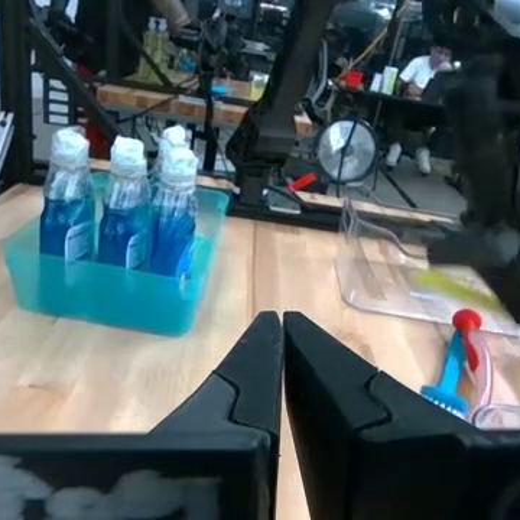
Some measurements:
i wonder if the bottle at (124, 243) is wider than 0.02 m Yes.
